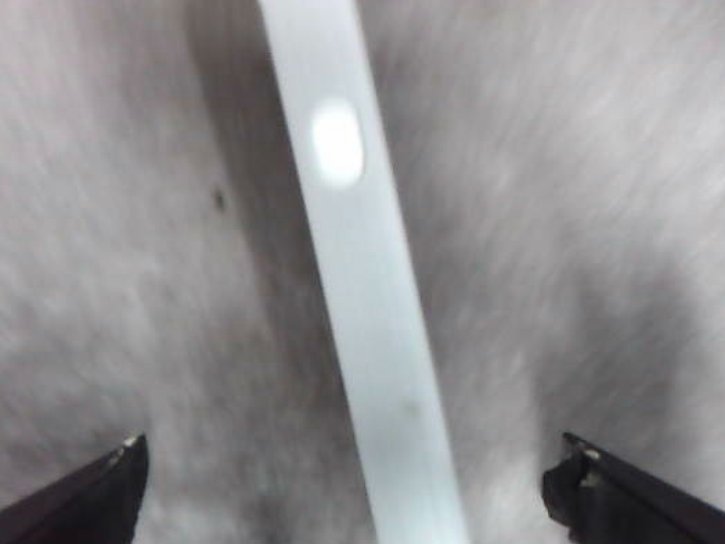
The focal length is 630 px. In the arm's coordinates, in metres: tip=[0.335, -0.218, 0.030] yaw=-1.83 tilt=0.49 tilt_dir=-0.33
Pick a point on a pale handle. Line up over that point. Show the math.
Pale handle: at (371, 345)
Where the gripper would land: (356, 475)
Offset right in the picture ≈ 0.002 m
Offset up in the picture ≈ 0.027 m
Picture right, in the arm's axes = (cos(yaw), sin(yaw)) = (cos(-1.83), sin(-1.83)) = (-0.256, -0.967)
Picture up, in the arm's axes = (-sin(yaw), cos(yaw)) = (0.967, -0.256)
Move = offset right × picture right + offset up × picture up = 0.002 × (-0.256, -0.967) + 0.027 × (0.967, -0.256) = (0.026, -0.009) m
New position = tip + move = (0.335, -0.218) + (0.026, -0.009) = (0.361, -0.227) m
Distance to move = √(0.026² + (-0.009)²) = 0.028 m
Already lined up (within 0.02 m)? 0.028 ≥ 0.02, so no
